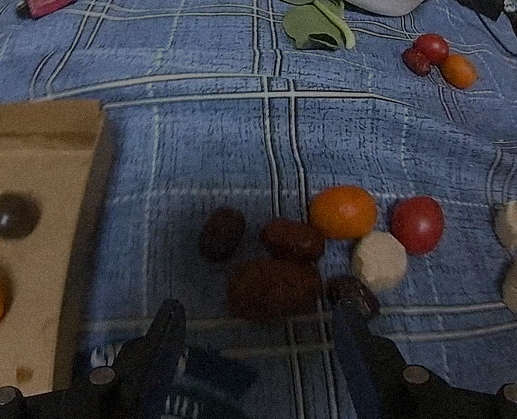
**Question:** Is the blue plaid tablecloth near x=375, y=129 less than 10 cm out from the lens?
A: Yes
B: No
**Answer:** B

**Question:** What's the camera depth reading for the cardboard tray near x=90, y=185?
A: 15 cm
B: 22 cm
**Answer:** A

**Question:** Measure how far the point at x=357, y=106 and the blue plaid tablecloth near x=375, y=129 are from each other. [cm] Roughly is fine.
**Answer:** 2 cm.

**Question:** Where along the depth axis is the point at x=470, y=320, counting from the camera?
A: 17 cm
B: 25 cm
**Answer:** A

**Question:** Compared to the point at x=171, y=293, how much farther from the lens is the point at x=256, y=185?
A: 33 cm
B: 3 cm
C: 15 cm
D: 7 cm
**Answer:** B

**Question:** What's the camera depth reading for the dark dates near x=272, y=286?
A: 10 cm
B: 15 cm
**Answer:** B

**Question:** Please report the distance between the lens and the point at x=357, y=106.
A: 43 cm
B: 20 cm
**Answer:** B

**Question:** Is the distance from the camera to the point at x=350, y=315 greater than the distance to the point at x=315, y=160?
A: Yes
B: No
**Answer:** B

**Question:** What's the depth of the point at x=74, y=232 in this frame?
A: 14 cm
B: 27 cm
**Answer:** A

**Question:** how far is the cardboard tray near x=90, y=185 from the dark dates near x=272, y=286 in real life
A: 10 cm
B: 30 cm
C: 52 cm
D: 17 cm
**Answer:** A

